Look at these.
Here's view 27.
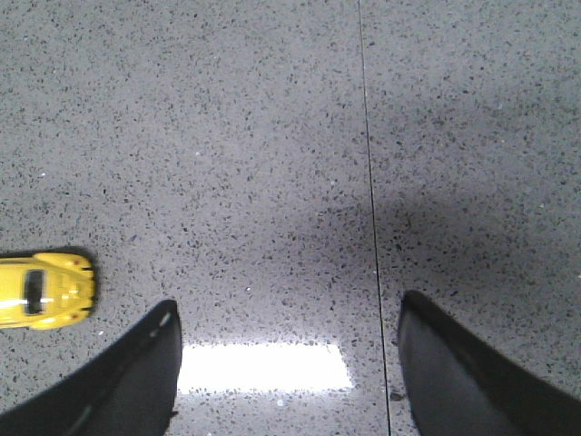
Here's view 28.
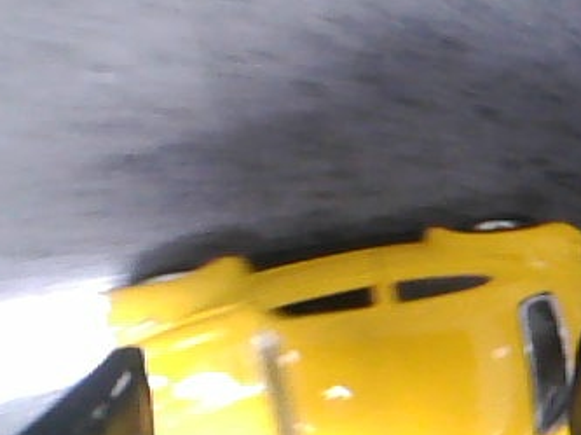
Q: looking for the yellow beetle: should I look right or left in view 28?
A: right
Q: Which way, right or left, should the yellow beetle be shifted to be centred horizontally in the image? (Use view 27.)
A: right
